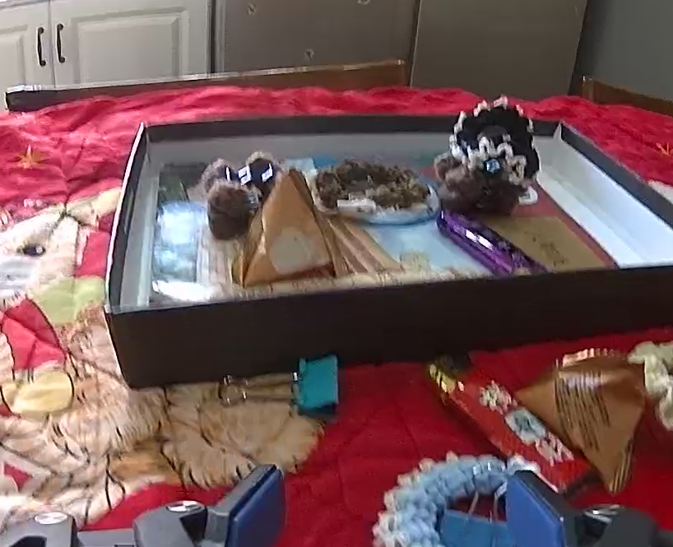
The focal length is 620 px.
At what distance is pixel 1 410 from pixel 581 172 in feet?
1.336

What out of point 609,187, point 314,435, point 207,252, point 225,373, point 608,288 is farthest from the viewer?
point 609,187

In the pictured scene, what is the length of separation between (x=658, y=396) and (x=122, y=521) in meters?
0.205

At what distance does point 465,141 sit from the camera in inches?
15.03

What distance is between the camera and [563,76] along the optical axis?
1.511 meters

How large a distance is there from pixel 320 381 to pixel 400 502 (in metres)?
0.068

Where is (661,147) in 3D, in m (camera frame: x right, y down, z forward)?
(0.327, -0.136, 0.554)

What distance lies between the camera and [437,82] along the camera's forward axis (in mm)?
1447

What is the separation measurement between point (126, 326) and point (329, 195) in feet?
0.555

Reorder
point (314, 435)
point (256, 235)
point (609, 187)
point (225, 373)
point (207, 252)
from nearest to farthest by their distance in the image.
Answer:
point (314, 435)
point (225, 373)
point (256, 235)
point (207, 252)
point (609, 187)

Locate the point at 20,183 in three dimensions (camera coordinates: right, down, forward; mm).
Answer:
(-232, -70, 403)

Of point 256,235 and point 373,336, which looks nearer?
point 373,336

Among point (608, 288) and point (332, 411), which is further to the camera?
point (608, 288)

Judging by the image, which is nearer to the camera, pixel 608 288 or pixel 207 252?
pixel 608 288

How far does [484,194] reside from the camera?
371mm

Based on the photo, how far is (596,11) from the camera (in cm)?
146.2

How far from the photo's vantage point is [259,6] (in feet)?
4.184

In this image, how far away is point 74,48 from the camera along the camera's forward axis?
153.1 cm

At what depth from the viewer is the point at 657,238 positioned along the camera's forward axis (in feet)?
1.155

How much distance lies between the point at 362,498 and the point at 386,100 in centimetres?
44.0

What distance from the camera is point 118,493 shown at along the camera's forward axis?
19.7 cm

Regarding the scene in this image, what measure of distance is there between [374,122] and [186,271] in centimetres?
19.4

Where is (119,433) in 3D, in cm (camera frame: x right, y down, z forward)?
(-8.5, 6.0, 22.0)
